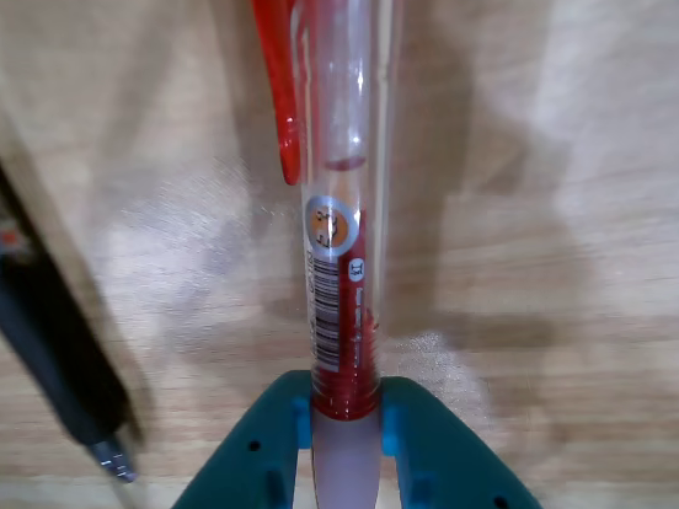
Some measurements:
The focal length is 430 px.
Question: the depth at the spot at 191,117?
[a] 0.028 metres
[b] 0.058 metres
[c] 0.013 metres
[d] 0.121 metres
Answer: d

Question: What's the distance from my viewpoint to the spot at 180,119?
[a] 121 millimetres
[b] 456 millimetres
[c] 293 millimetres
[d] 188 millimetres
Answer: a

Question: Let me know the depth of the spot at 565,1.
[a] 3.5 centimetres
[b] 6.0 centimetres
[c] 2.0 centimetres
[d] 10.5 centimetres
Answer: d

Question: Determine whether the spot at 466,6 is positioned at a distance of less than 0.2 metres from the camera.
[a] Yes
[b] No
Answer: a

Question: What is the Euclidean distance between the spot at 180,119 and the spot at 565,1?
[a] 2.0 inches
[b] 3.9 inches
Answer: b

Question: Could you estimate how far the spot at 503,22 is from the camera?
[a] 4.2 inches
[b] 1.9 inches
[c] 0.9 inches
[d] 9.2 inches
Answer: a

